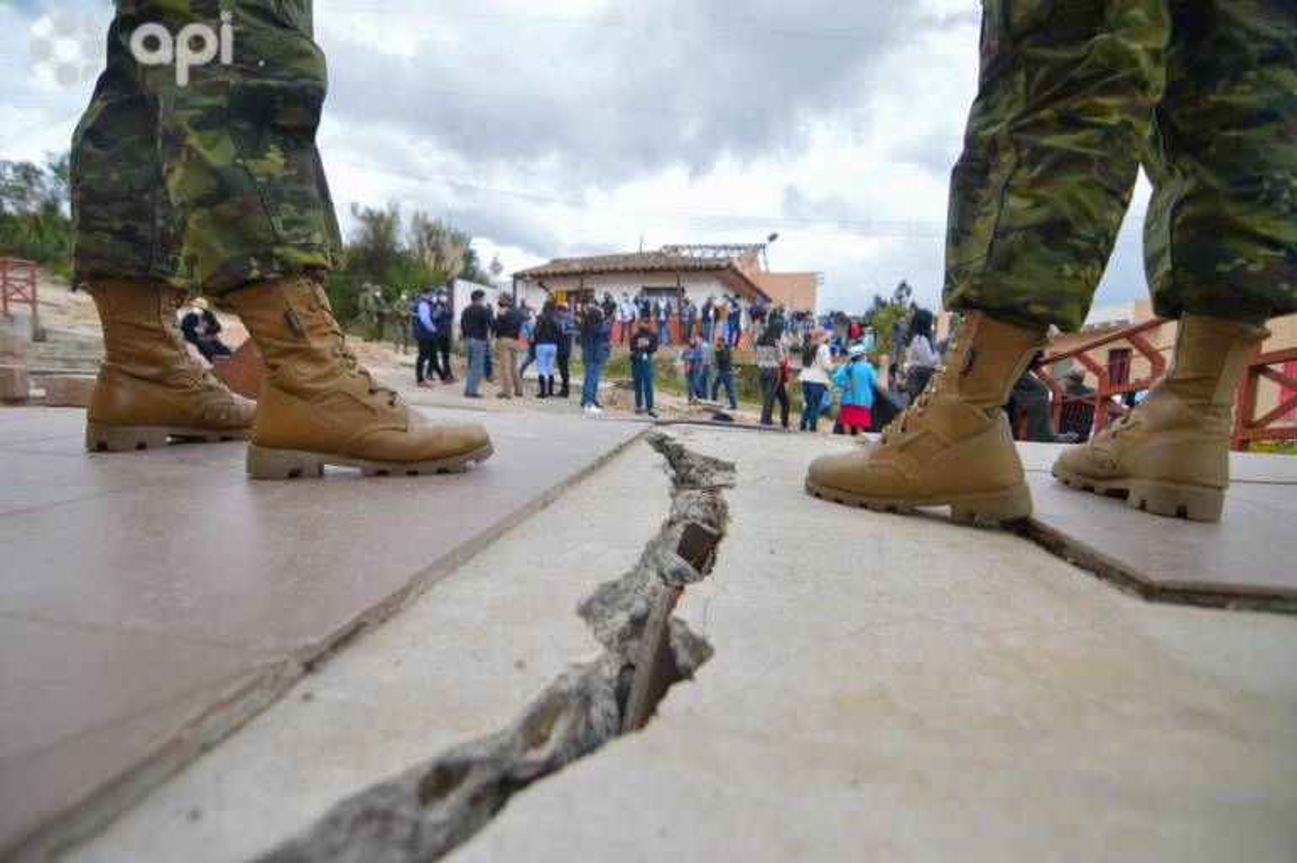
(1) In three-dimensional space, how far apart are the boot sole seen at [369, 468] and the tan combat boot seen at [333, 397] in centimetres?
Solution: 9.3cm
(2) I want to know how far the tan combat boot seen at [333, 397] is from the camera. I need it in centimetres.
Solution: 93.9cm
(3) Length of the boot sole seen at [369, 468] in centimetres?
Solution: 28.9cm
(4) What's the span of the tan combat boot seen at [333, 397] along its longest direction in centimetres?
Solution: 33.1cm
